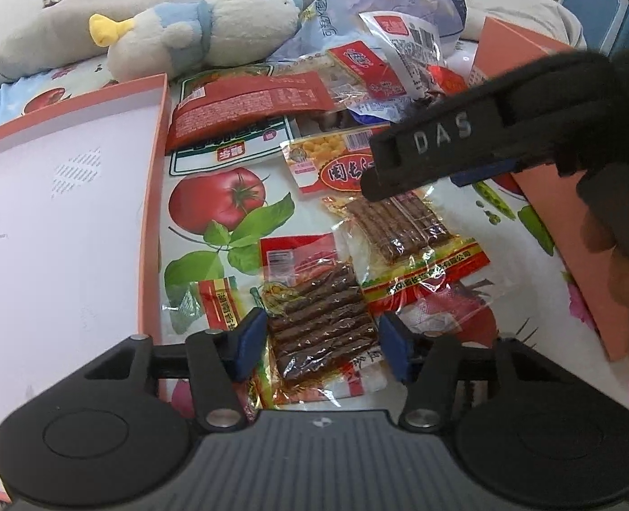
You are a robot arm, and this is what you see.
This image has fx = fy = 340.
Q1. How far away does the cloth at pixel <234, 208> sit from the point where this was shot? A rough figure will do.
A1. approx. 22 centimeters

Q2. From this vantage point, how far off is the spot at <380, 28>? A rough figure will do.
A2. approx. 25 centimeters

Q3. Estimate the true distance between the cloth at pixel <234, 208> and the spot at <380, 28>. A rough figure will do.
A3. approx. 21 centimeters

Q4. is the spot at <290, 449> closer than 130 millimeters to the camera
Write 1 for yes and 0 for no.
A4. 1

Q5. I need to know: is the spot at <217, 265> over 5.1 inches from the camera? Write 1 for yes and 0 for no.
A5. 1

